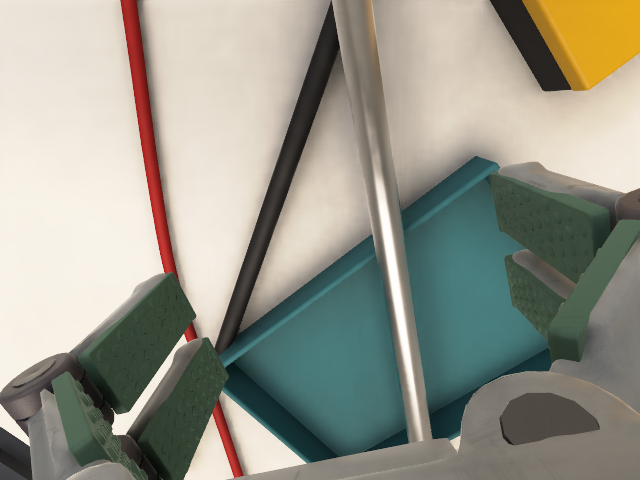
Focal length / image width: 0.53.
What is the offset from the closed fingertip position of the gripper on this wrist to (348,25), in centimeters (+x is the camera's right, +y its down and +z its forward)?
(0.4, -10.4, 1.4)

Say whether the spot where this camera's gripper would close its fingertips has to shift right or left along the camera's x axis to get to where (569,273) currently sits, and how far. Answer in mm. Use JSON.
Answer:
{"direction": "right", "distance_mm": 50}

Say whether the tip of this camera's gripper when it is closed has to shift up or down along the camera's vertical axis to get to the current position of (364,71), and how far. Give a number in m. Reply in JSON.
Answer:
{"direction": "up", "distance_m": 0.088}

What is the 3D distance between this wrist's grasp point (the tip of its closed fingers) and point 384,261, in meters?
0.06

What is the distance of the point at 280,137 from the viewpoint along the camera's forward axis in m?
0.21

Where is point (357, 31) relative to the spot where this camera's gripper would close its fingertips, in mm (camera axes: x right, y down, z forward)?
(7, -101, 14)

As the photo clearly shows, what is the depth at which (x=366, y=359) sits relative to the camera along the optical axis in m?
0.26

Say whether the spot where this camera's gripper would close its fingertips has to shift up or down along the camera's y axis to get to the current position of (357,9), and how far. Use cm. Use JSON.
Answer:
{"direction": "up", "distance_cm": 10.8}

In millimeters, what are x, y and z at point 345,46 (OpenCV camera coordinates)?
(11, -80, 146)

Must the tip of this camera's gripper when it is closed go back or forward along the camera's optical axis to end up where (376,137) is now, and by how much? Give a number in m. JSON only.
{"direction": "forward", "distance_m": 0.029}

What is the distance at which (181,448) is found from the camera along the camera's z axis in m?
0.11

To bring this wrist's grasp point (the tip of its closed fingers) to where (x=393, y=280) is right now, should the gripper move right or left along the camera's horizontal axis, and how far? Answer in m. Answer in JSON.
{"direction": "right", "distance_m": 0.031}

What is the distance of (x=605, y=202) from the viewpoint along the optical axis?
73 mm

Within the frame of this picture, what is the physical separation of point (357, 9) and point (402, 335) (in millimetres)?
159

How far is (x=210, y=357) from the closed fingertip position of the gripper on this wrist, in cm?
5.8

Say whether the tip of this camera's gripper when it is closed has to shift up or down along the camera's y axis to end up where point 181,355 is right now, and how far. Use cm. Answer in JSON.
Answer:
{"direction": "down", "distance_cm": 2.5}

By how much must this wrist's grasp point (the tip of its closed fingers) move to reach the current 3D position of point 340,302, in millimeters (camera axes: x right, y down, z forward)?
(6, 25, 112)

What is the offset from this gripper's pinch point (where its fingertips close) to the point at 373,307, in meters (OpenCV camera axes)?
(0.029, 0.029, 0.113)
